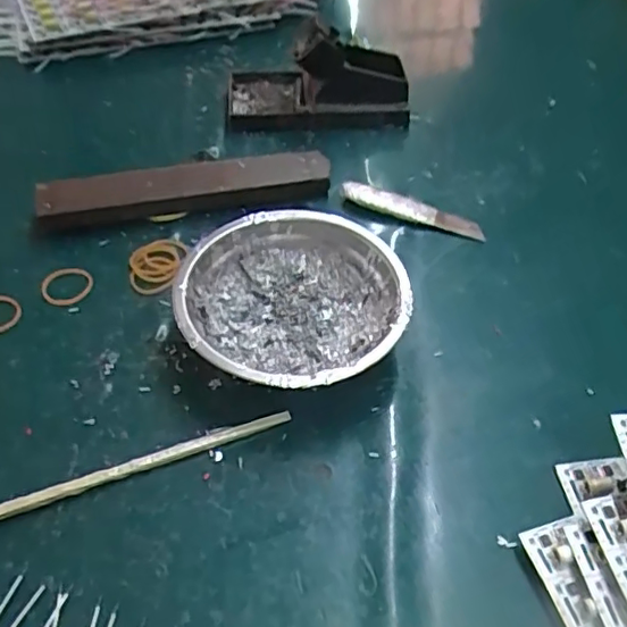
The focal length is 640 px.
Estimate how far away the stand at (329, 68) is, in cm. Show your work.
Opposite edges: (228, 84), (407, 79)
Actual size ≈ 14.3 cm
Size in pixels = √((407 − 228)² + (84 − 79)²) = 179 px
Distance from the camera = focal length × actual size ÷ size in pixels = 640 × 14.3 ÷ 179 = 51.1 cm
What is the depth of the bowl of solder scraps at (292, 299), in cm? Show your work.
Opposite edges: (171, 299), (413, 299)
Actual size ≈ 13.8 cm
Size in pixels = 413 − 171 = 242 px
Distance from the camera = focal length × actual size ÷ size in pixels = 640 × 13.8 ÷ 242 = 36.5 cm
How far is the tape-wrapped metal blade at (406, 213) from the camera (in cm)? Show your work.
Opposite edges: (340, 189), (482, 231)
Actual size ≈ 10.4 cm
Size in pixels = √((482 − 340)² + (231 − 189)²) = 148 px
Distance from the camera = focal length × actual size ÷ size in pixels = 640 × 10.4 ÷ 148 = 45.0 cm
